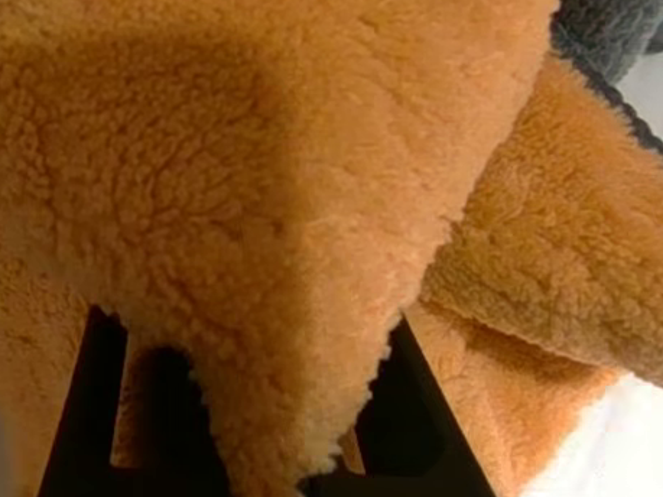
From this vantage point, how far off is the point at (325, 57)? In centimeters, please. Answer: 8.7 centimeters
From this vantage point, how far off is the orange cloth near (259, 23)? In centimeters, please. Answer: 8.6 centimeters
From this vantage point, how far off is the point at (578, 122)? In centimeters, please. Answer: 10.4 centimeters
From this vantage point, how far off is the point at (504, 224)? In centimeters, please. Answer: 10.4 centimeters
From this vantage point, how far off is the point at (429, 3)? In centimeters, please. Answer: 8.7 centimeters
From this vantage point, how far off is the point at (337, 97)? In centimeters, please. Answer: 8.7 centimeters
